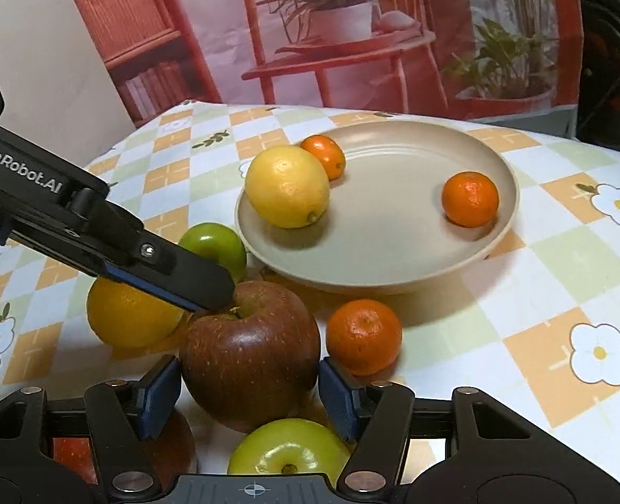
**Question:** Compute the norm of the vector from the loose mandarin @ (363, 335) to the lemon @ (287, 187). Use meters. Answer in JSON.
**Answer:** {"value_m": 0.112}

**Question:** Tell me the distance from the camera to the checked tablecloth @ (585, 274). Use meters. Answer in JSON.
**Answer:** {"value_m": 0.195}

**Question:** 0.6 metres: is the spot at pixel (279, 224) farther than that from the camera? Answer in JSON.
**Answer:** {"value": false}

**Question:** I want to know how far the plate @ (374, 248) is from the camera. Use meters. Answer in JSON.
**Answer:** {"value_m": 0.248}

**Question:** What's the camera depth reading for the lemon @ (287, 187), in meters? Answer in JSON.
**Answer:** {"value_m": 0.246}

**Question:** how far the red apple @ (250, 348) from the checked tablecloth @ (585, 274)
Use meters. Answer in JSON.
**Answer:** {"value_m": 0.202}

